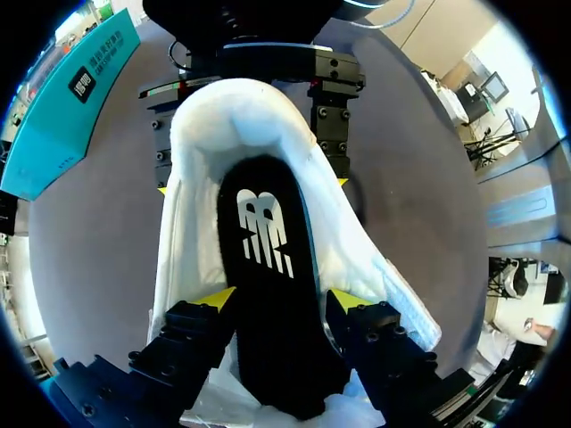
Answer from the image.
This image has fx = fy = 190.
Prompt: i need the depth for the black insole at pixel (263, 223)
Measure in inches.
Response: 4.3

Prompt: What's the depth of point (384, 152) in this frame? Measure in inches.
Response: 7.2

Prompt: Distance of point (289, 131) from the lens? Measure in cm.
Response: 6.6

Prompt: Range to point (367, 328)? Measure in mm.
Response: 62

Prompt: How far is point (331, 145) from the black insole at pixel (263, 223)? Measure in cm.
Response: 6.0

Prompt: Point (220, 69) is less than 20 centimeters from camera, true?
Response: yes

